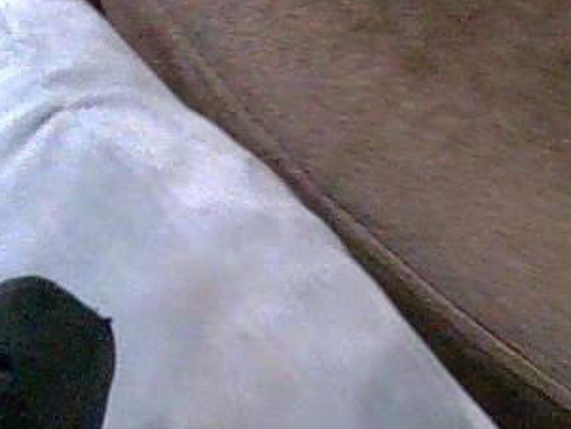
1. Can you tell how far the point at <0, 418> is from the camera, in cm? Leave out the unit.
7.2
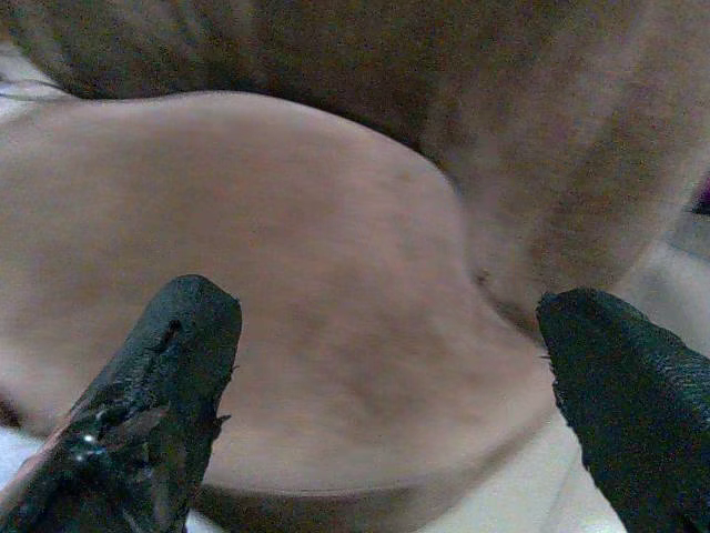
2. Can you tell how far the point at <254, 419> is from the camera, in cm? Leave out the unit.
31.3
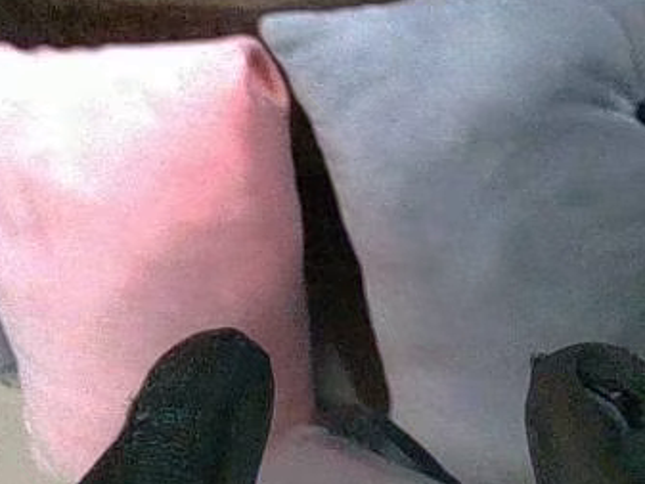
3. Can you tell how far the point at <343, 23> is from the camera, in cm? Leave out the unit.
38.0
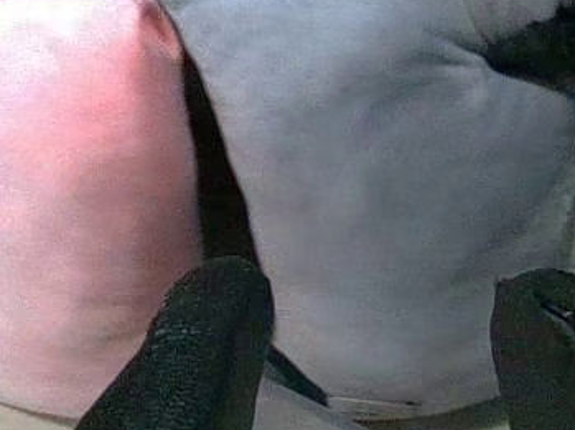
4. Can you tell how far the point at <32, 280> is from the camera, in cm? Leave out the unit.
46.5
